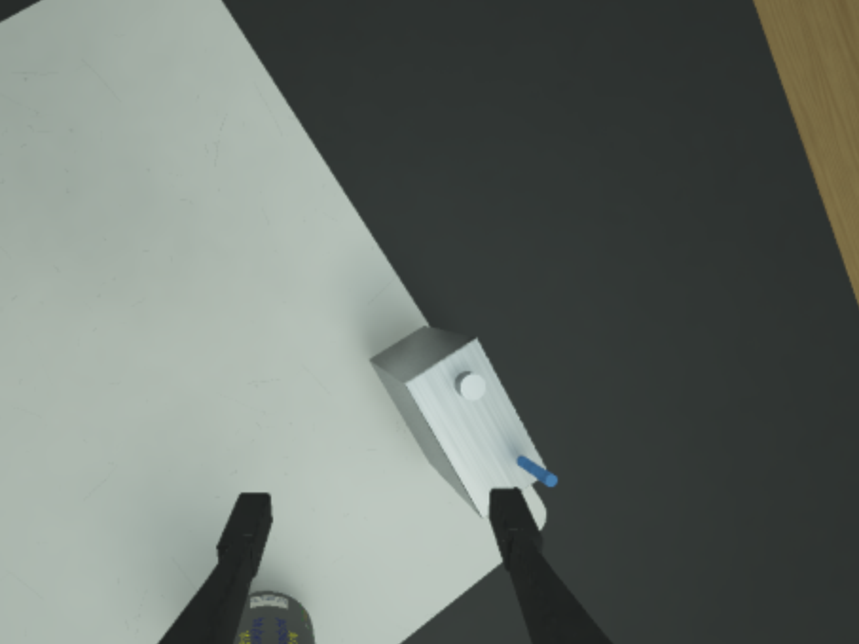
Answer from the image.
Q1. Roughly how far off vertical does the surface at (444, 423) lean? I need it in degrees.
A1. approximately 90 deg

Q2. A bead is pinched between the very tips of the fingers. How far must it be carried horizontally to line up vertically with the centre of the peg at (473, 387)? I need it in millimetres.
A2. approximately 52 millimetres

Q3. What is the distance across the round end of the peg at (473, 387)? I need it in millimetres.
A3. approximately 10 millimetres

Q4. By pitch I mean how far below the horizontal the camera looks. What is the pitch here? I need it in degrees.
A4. approximately 72 deg

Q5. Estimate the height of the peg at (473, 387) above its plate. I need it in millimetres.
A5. approximately 7 millimetres

